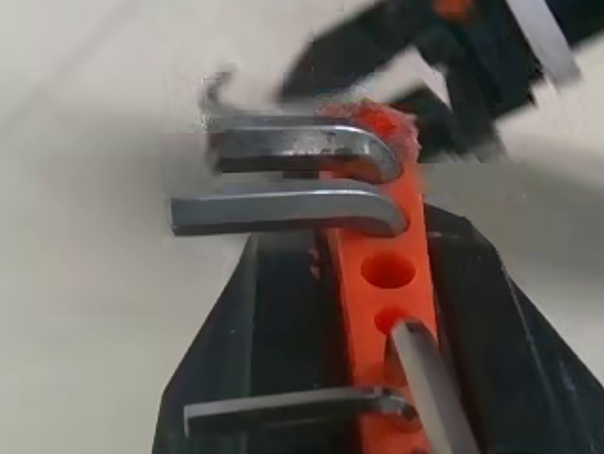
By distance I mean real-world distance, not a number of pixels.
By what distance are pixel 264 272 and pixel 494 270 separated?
0.90 inches

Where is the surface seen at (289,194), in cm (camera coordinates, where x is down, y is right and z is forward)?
(-0.3, -0.1, 6.8)

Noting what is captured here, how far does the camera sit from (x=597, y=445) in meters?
0.063

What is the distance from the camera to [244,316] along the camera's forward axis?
7.1 centimetres

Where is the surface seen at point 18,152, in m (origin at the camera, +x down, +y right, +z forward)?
(-0.030, -0.113, 0.294)

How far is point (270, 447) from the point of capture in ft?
0.202

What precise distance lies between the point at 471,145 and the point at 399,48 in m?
0.040

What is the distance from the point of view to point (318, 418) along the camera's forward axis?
6.2cm

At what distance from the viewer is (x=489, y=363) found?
6.6cm

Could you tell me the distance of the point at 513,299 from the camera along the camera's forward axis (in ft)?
0.238

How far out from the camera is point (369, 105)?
0.246 ft

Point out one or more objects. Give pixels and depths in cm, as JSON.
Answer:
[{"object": "holder", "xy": [384, 335], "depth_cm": 6.7}]

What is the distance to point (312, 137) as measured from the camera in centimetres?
7.2

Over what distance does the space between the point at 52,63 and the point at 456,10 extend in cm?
19.8

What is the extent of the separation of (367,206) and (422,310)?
0.011 m
